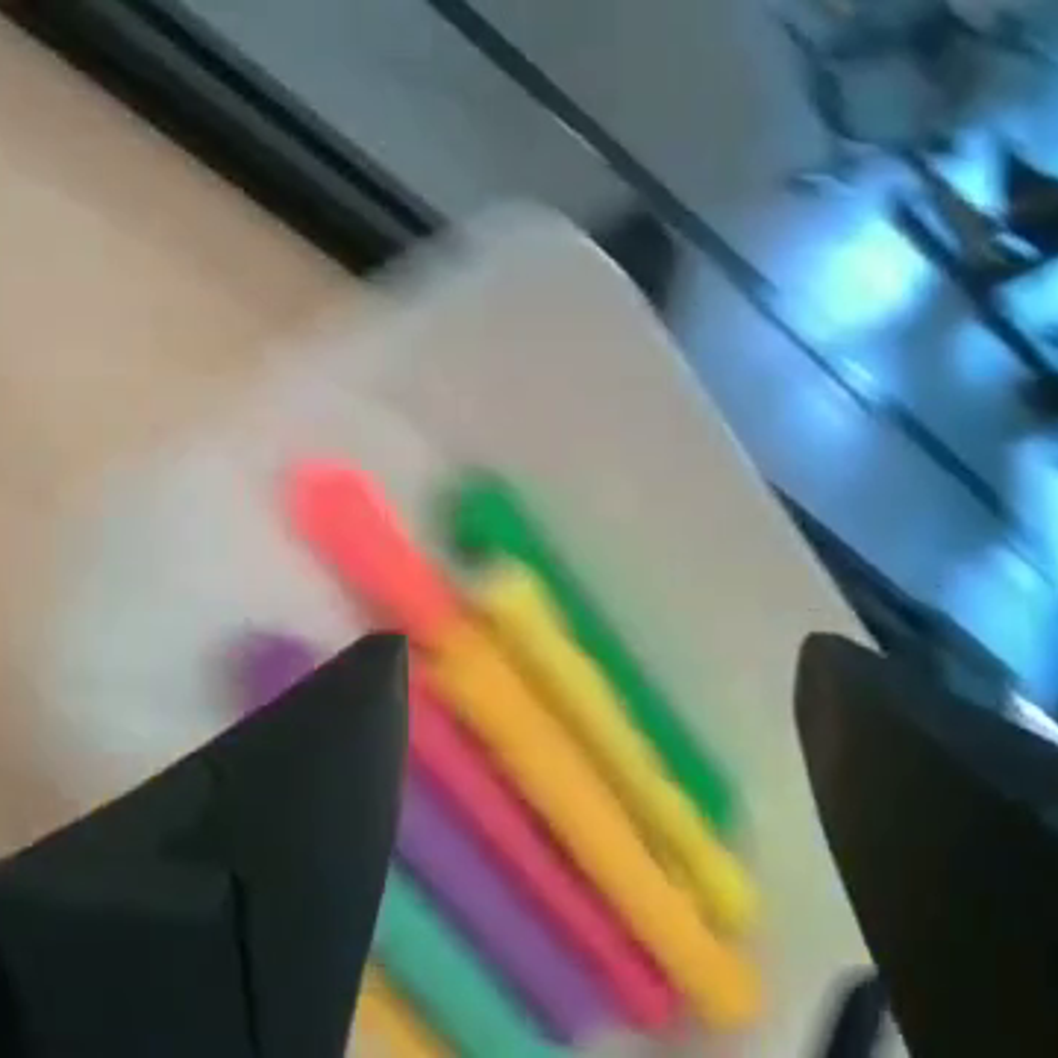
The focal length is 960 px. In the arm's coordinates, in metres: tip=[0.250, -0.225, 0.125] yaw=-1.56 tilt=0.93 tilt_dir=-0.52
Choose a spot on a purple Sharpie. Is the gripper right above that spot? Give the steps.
Purple Sharpie: at (471, 886)
Spot straight below the gripper: (240, 803)
Offset right in the image ≈ 0.048 m
Offset up in the image ≈ -0.016 m
Image right, in the arm's axes = (cos(yaw), sin(yaw)) = (cos(-1.56), sin(-1.56)) = (0.011, -1.000)
Image up, in the arm's axes = (-sin(yaw), cos(yaw)) = (1.000, 0.011)
Move = offset right · image right + offset up · image up = 0.048 · (0.011, -1.000) + (-0.016) · (1.000, 0.011) = (-0.015, -0.048) m
Target = tip + move = (0.250, -0.225) + (-0.015, -0.048) = (0.235, -0.273) m
Length of the move = √((-0.015)² + (-0.048)²) = 0.050 m
Lined up (within 0.02 m)? 0.050 ≥ 0.02, so no
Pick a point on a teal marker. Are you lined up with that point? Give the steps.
Teal marker: at (471, 1012)
Spot straight below the gripper: (240, 803)
Offset right in the image ≈ 0.051 m
Offset up in the image ≈ -0.041 m
Image right, in the arm's axes = (cos(yaw), sin(yaw)) = (cos(-1.56), sin(-1.56)) = (0.011, -1.000)
Image up, in the arm's axes = (-sin(yaw), cos(yaw)) = (1.000, 0.011)
Move = offset right · image right + offset up · image up = 0.051 · (0.011, -1.000) + (-0.041) · (1.000, 0.011) = (-0.040, -0.051) m
Target = tip + move = (0.250, -0.225) + (-0.040, -0.051) = (0.210, -0.276) m
Length of the move = √((-0.040)² + (-0.051)²) = 0.065 m
Lined up (within 0.02 m)? 0.065 ≥ 0.02, so no
